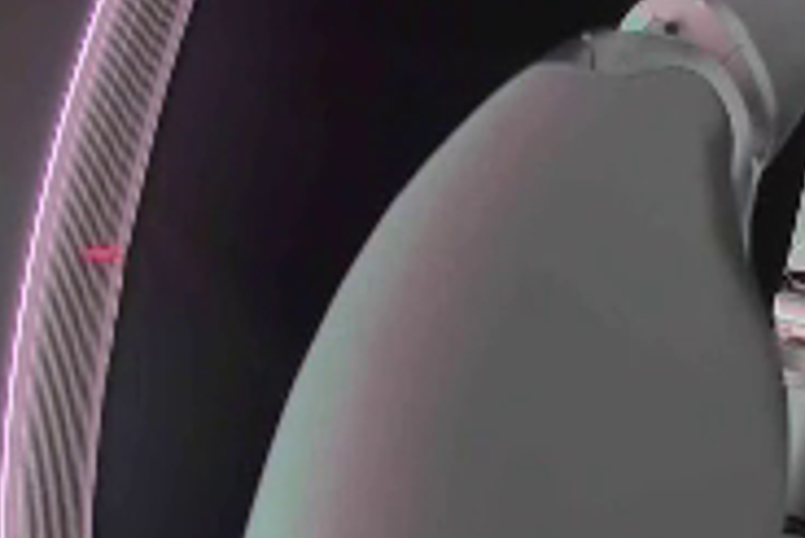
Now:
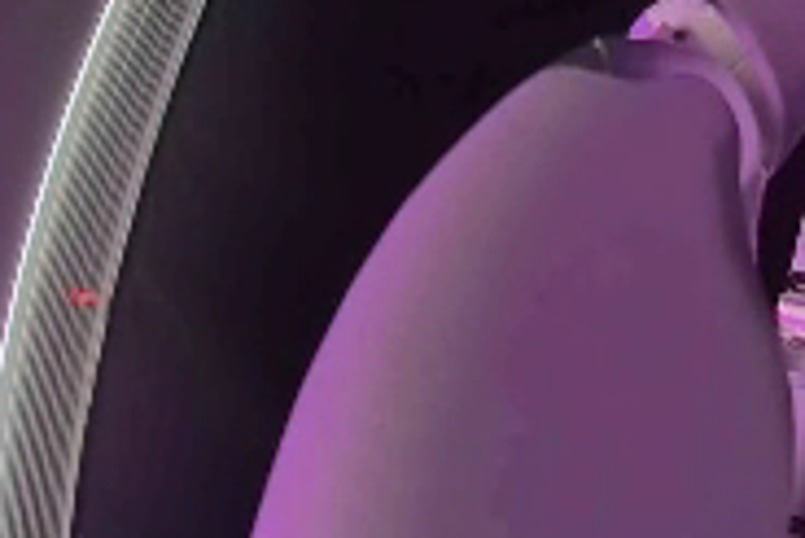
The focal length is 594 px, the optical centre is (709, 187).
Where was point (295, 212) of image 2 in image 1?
[309, 153]
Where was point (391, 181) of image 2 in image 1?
[405, 114]
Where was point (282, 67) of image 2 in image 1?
[290, 13]
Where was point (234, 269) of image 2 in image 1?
[249, 215]
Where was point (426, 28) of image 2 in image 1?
out of view
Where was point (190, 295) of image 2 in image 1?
[206, 245]
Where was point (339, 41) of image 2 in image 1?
out of view
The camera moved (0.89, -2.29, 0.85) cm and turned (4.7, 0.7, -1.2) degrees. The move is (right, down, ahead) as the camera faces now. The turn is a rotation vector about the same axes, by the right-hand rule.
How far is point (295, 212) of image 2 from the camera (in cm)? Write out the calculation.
Same point in image 1: (309, 153)
Lens distortion: too large to triangulate
Depth by eye ≈ 85.0 cm
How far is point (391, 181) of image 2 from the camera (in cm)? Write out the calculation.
Same point in image 1: (405, 114)
Lens distortion: too large to triangulate
Depth by eye ≈ 81.7 cm
